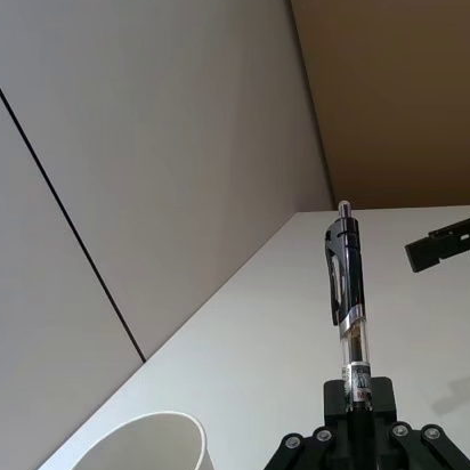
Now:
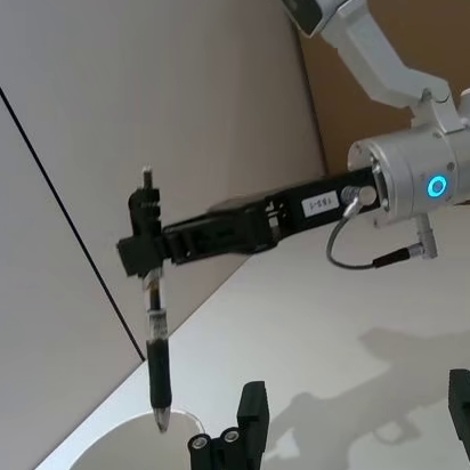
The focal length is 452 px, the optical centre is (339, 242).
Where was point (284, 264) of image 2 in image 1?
[285, 263]
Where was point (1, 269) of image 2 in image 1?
[1, 270]
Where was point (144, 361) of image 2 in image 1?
[145, 362]
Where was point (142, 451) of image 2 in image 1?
[143, 452]
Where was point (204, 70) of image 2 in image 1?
[204, 69]
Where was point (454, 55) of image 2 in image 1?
[455, 54]
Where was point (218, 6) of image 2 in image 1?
[218, 5]
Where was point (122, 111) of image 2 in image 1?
[122, 110]
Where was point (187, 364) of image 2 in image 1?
[188, 364]
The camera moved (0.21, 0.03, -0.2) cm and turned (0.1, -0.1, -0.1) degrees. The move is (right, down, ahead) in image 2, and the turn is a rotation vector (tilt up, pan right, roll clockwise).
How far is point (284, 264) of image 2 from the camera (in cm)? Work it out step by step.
Match in image 1: (285, 263)
Lens distortion: small
With the camera's turn undone = (285, 263) rotated by (-0.1, 0.1, 0.1) degrees = (286, 264)
Shift in x = 286 − 284 = 2 px, too small to triangulate
Estimated depth ≈ 70.3 cm
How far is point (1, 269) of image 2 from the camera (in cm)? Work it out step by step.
Match in image 1: (1, 270)
Lens distortion: too large to triangulate
Estimated depth ≈ 40.1 cm
